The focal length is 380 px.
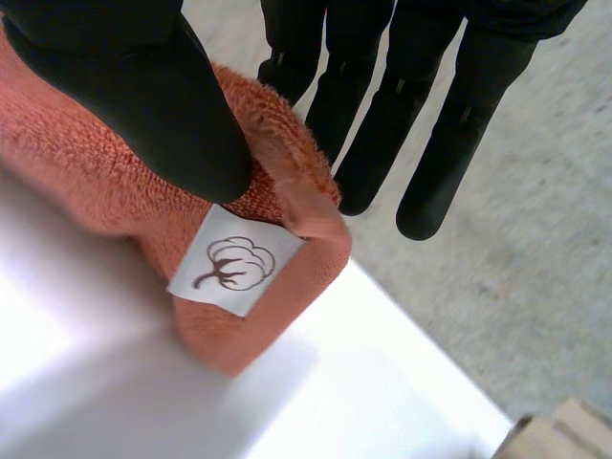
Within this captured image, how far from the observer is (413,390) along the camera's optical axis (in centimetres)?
38.8

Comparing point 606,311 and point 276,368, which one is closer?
point 276,368

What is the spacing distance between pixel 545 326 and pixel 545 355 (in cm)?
4.0

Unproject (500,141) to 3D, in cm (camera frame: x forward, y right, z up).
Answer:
(50.8, 26.8, 11.6)

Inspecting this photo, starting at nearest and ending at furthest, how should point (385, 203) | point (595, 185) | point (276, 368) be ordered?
point (276, 368), point (595, 185), point (385, 203)

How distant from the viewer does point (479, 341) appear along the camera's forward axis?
1.761ft

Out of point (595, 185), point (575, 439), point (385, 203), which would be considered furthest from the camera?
point (385, 203)

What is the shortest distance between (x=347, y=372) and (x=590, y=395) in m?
0.383

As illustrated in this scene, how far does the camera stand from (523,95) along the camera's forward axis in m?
0.492

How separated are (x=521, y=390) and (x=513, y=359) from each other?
4.5cm

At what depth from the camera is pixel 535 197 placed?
0.495m

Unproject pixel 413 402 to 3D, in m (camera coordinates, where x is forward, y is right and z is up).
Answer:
(0.371, 0.110, -0.174)

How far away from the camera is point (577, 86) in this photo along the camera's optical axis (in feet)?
1.533

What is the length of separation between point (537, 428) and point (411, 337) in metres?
0.326

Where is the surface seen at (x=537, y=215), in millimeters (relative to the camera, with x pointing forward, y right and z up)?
(496, 312, 14)

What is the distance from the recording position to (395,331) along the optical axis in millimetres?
472

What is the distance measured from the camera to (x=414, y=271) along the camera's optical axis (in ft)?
1.862

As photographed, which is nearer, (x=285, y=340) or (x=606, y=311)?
(x=285, y=340)

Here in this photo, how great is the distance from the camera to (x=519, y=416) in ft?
1.713

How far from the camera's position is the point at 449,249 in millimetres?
545

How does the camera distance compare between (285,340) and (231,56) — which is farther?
(231,56)

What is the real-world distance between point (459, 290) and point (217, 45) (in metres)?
0.576

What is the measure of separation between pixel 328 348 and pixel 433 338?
28.7cm
